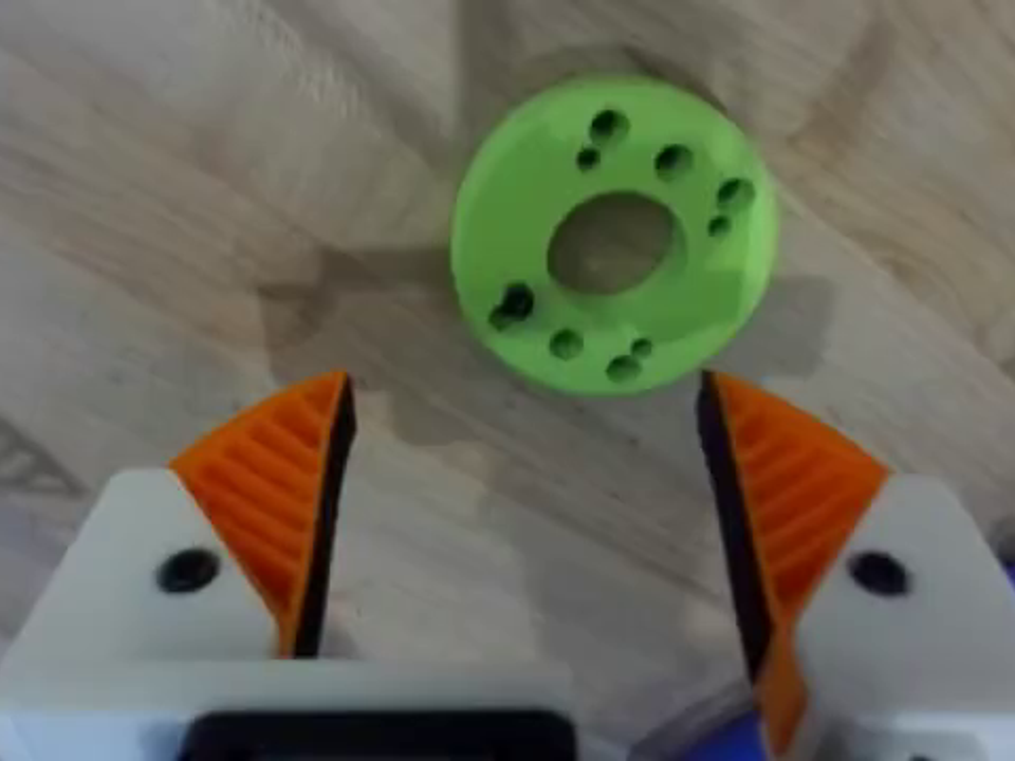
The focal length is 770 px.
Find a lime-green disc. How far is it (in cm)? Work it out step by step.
Location: (607, 136)
Edge pixels: (453, 234), (777, 234)
Size in pixels = 777 - 453 = 324 px
Physical size ≈ 8.6 cm
Depth = focal length * physical size / size in pixels = 770 * 8.6 / 324 = 20.4 cm
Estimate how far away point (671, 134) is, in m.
0.190
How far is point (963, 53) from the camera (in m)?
0.205
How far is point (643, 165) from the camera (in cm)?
19.4
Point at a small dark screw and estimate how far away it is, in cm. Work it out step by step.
Location: (189, 569)
Edge pixels: (157, 570), (218, 570)
Size in pixels = 218 - 157 = 61 px
Physical size ≈ 1.2 cm
Depth = focal length * physical size / size in pixels = 770 * 1.2 / 61 = 15.1 cm
